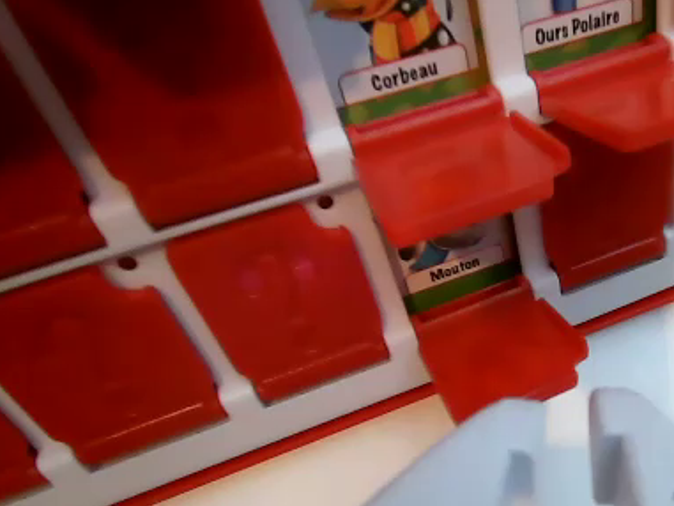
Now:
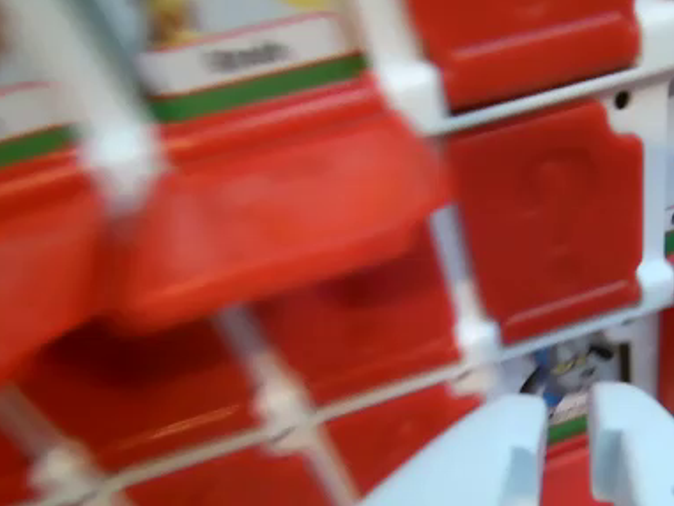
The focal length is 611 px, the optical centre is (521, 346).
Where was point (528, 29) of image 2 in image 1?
out of view
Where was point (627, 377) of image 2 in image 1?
[510, 223]
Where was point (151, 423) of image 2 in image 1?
out of view
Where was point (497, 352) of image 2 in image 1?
[356, 170]
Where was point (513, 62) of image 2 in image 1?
out of view
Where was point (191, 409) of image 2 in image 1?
[18, 217]
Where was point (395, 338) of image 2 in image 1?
[236, 142]
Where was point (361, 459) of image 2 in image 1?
[225, 297]
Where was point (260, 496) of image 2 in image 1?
[116, 336]
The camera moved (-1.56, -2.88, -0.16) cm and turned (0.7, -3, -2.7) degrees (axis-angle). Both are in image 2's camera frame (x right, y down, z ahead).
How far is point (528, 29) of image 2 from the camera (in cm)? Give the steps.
Match in image 1: out of view, so can't triangulate
Estimated depth ≈ 6.9 cm
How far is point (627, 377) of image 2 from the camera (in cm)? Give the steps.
Match in image 1: (510, 223)
Lens distortion: small
With the camera's turn undone = (510, 223) rotated by (-0.7, 3, 2.7) degrees = (548, 231)
Parallax in y = 231 - 377 = -146 px
Pixels from centre = 231 - 346 = -115 px
Depth = (focal length × move down - pixels from centre × move ahead) / parallax = (611 × (-2.88) - (-115) × (-0.16)) / (-146) = (-1759.68 - 18.4) / (-146) = -1778.08 / (-146) = 12.2 cm
